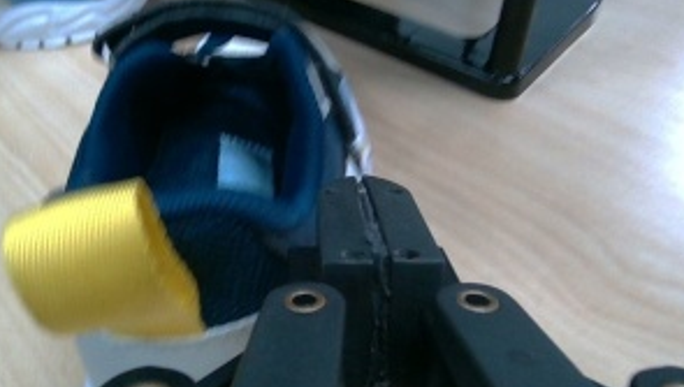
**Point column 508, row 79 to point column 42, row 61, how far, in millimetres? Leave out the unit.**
284

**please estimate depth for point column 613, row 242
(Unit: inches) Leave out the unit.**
8.3

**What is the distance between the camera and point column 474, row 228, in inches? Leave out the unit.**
8.5

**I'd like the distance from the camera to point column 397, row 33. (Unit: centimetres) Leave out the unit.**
30.4

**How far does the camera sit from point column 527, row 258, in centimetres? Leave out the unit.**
20.5

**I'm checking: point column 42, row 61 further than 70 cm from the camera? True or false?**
False

